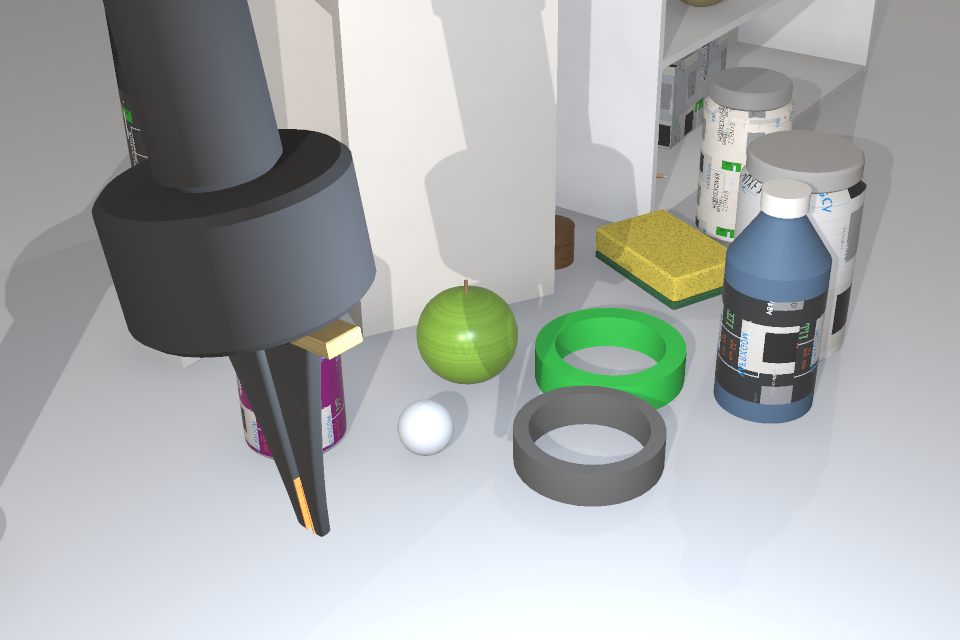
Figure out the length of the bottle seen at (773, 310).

6.3 in.

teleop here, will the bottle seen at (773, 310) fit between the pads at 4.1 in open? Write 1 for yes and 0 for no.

1

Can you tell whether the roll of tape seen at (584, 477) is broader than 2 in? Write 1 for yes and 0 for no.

1

